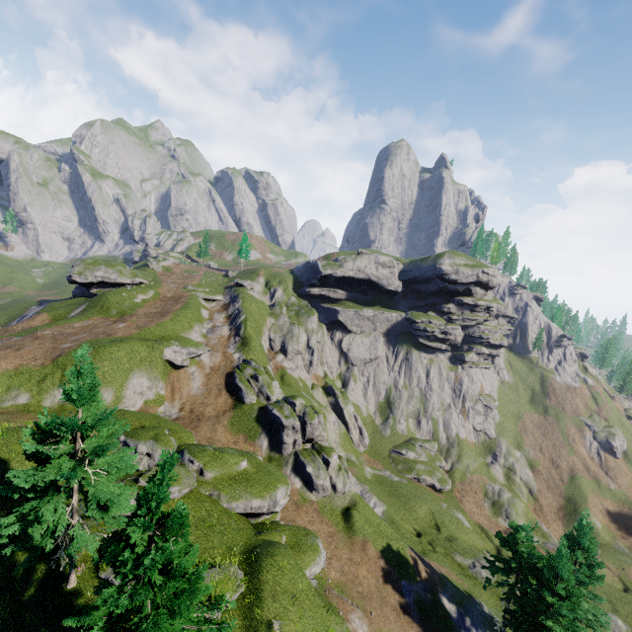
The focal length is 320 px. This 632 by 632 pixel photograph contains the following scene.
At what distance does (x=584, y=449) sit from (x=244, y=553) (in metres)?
81.7

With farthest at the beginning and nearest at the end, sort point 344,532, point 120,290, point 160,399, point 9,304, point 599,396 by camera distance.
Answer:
point 599,396, point 9,304, point 120,290, point 160,399, point 344,532

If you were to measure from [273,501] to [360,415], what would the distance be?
43731 mm

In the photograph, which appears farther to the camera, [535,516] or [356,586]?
[535,516]

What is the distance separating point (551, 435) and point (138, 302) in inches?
3550

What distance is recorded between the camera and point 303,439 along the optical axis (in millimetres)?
38719

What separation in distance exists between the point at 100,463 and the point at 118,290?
155 feet

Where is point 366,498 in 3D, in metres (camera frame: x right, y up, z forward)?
(7.29, -26.11, 45.28)

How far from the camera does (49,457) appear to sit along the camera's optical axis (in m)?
14.9

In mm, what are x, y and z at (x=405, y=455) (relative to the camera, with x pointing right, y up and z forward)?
(17243, -26960, 60969)

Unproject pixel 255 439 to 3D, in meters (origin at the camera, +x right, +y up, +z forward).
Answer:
(-7.46, -15.22, 38.81)

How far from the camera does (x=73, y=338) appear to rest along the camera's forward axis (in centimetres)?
4134

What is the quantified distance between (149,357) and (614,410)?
102 m

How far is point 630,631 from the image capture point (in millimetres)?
39031

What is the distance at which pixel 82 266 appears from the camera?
201 feet

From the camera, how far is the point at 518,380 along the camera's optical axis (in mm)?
79500

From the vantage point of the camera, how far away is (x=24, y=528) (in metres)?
14.5

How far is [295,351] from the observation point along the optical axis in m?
62.9

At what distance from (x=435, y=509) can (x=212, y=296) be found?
181ft

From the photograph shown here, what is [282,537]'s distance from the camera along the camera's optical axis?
22891 mm

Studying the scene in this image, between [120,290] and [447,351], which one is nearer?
[120,290]

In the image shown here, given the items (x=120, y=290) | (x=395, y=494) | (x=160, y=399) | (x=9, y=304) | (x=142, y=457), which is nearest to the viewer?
(x=142, y=457)

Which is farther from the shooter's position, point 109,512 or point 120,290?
point 120,290
